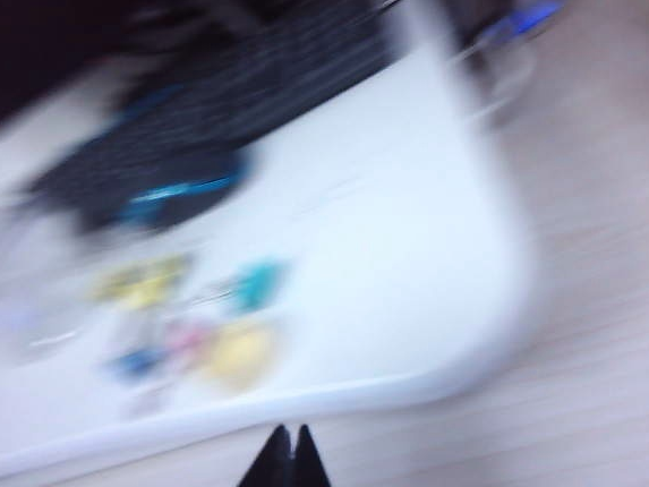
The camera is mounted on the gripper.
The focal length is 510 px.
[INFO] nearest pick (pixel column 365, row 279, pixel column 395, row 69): pixel column 365, row 279
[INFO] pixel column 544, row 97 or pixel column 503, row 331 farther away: pixel column 544, row 97
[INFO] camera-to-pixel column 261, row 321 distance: 236 millimetres
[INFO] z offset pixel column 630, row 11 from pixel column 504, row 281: 143 millimetres
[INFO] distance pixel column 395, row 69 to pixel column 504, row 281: 204 millimetres
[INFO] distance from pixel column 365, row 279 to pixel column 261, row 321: 53 millimetres
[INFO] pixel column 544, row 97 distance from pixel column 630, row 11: 80 millimetres
